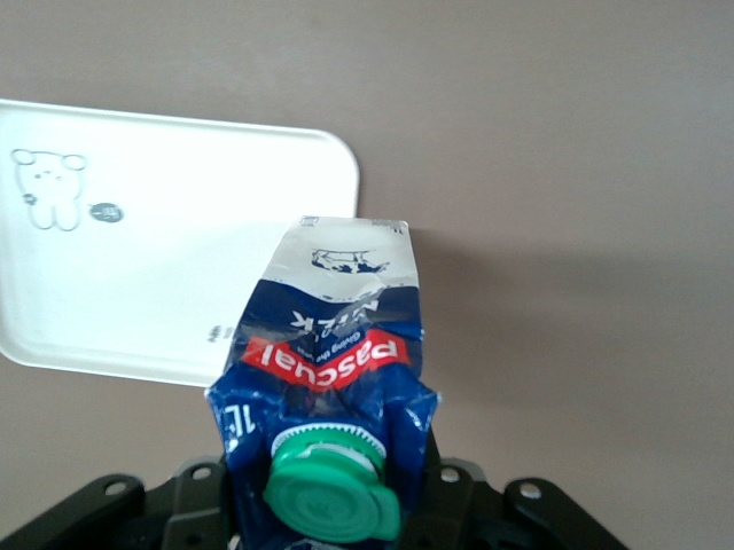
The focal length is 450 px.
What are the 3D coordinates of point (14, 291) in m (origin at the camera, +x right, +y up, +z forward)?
(-0.307, -0.013, 0.380)

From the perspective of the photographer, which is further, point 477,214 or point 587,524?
point 477,214

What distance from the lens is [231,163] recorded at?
339 mm

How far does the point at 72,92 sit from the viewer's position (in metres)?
0.336

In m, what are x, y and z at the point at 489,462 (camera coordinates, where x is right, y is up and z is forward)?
(0.108, -0.167, 0.398)

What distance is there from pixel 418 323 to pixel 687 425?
0.365 metres

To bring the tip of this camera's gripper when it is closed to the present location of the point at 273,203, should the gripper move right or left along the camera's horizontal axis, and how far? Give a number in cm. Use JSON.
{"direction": "left", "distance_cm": 6.4}

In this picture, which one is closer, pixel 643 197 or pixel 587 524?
pixel 587 524

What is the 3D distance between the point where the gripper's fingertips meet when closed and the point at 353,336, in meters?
0.045

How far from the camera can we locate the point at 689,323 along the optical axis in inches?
14.06

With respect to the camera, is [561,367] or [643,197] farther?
[561,367]

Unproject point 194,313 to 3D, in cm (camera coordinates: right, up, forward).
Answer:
(-14.8, -3.1, 37.5)

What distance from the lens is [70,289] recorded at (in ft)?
1.237

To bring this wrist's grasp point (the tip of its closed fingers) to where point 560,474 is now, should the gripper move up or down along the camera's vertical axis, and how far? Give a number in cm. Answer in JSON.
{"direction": "down", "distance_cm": 11.9}

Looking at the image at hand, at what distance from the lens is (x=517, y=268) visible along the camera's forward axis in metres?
0.353

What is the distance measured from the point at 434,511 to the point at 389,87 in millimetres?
297

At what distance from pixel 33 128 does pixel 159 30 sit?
128mm

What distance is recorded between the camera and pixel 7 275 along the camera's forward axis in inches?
14.81

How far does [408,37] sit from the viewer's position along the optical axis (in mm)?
316

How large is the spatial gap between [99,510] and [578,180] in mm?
345

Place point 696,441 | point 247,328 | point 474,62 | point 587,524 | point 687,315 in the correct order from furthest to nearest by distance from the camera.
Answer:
point 696,441
point 687,315
point 474,62
point 247,328
point 587,524

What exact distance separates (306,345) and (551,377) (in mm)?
293

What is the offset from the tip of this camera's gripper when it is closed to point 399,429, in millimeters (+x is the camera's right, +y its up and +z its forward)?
(19, 20, -48)

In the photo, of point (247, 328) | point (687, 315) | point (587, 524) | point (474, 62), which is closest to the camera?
point (587, 524)

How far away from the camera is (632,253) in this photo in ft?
1.134

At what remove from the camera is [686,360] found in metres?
0.365

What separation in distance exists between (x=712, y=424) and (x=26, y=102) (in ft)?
2.031
